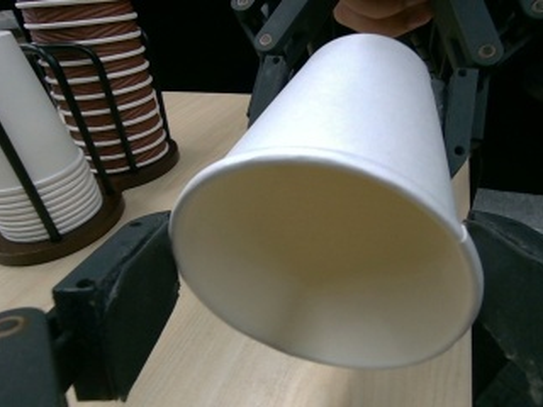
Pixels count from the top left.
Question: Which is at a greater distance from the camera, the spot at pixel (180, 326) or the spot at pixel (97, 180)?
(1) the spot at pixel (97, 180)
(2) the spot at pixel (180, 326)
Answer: (1)

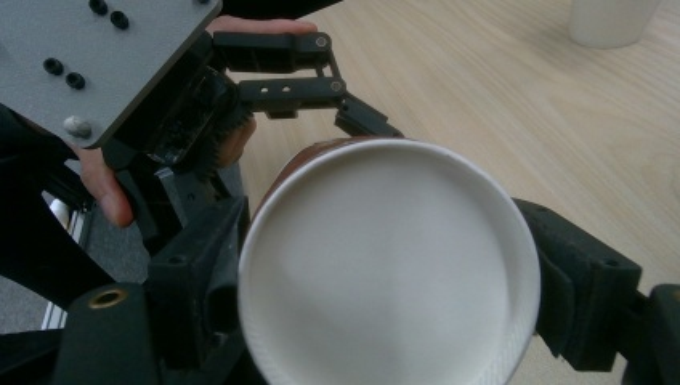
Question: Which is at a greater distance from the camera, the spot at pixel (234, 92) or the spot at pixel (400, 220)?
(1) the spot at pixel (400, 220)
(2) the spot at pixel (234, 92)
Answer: (2)

